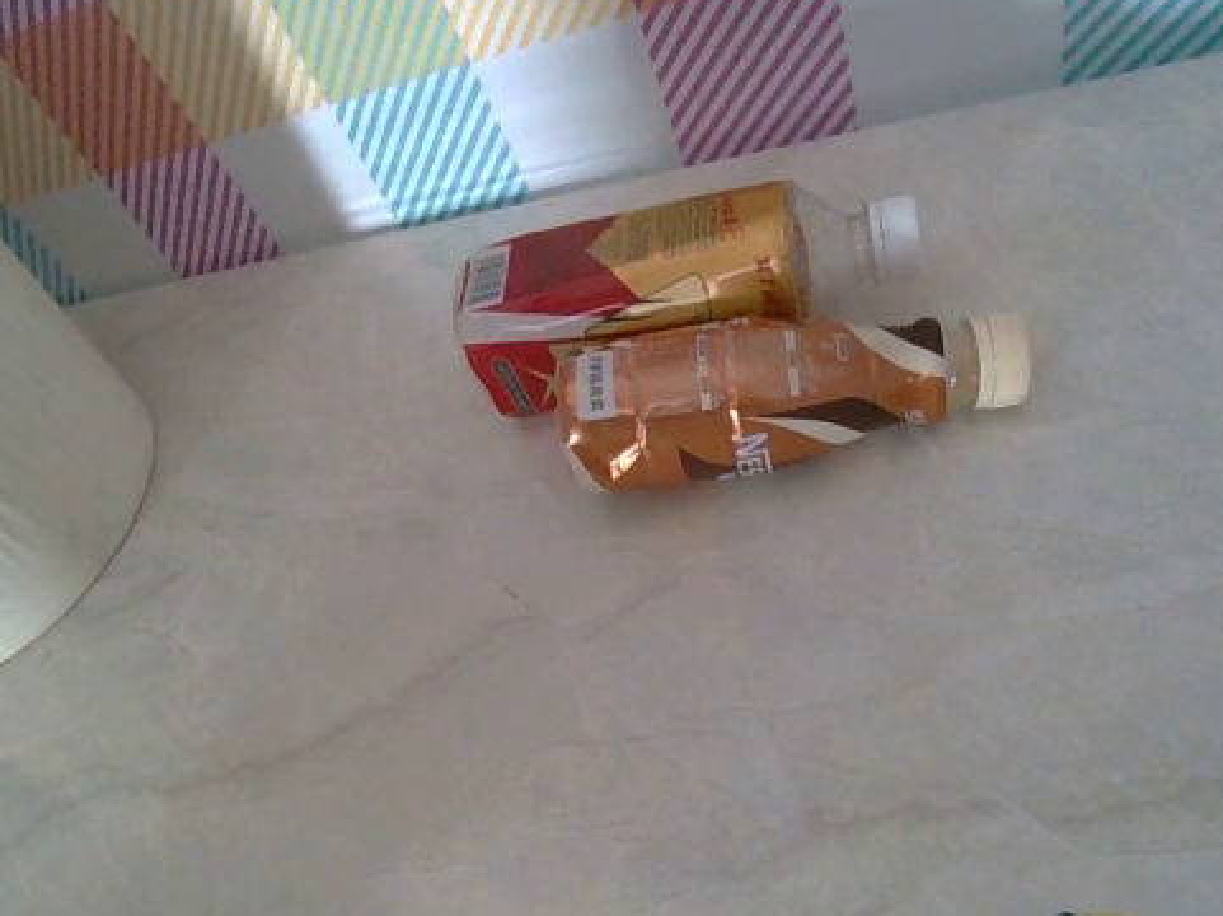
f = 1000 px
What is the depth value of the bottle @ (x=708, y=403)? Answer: 350 mm.
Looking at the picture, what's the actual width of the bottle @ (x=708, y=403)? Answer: 48 mm.
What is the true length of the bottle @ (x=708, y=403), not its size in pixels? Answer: 161 mm.
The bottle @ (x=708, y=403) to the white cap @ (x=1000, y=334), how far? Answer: 102 mm.
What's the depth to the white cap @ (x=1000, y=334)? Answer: 340 mm.
